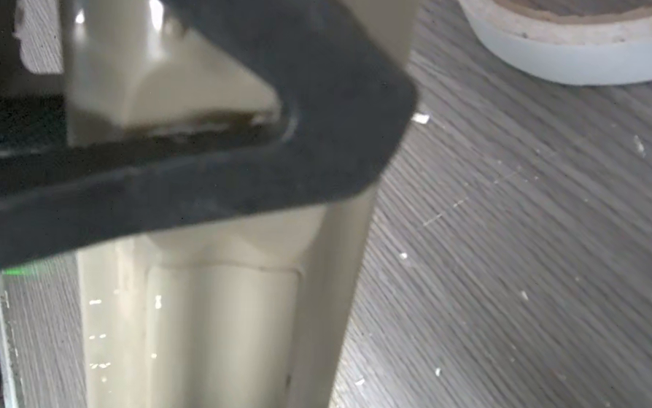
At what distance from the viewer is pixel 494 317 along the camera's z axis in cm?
16.6

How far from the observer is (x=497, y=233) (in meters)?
0.171

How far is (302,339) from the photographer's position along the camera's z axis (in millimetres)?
83

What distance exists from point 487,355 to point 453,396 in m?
0.016

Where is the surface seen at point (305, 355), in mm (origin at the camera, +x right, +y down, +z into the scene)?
(-5, 24, 86)

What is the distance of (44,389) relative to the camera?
25.6cm

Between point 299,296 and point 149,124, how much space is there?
3.5 cm

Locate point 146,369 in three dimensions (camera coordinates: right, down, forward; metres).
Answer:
(-0.030, 0.026, 0.078)

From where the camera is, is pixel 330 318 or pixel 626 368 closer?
pixel 330 318

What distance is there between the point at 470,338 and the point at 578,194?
1.98 inches

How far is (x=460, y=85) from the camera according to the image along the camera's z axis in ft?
0.611

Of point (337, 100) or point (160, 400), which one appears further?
point (160, 400)

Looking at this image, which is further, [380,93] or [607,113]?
[607,113]

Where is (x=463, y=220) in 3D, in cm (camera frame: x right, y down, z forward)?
(4.2, 0.5, 17.6)

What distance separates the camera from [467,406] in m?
0.164

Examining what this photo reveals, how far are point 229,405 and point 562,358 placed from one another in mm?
108

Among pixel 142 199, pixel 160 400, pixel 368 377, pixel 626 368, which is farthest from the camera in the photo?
pixel 368 377

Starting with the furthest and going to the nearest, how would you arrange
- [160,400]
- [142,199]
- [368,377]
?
[368,377]
[160,400]
[142,199]

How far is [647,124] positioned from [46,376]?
0.288 m

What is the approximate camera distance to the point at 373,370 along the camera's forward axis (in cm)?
17.8

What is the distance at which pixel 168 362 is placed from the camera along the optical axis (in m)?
0.077

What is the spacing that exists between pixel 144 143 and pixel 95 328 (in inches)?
1.53

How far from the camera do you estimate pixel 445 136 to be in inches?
7.26
